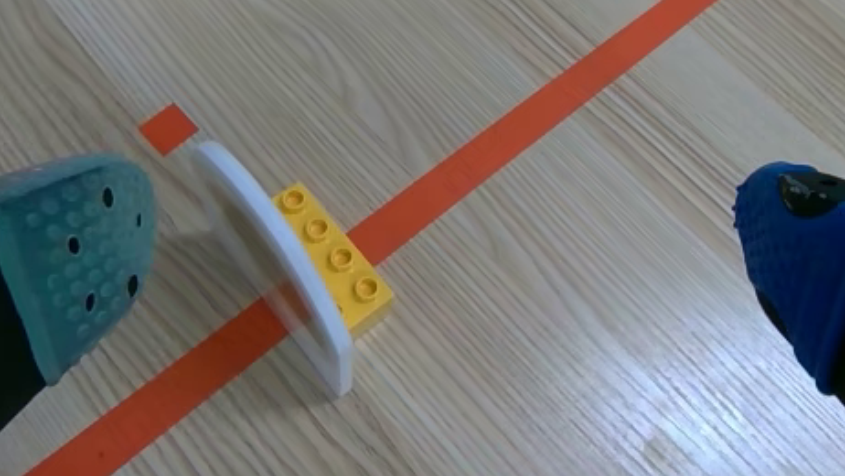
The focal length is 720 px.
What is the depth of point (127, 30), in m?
0.35
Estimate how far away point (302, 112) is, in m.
0.34
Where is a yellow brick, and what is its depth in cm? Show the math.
Location: (361, 295)
Edges: (295, 183), (375, 320)
Size in pixels = √((375 − 295)² + (320 − 183)²) = 159 px
Physical size ≈ 6.5 cm
Distance from the camera = focal length × physical size / size in pixels = 720 × 6.5 / 159 = 29.4 cm
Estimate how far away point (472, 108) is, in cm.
34.8
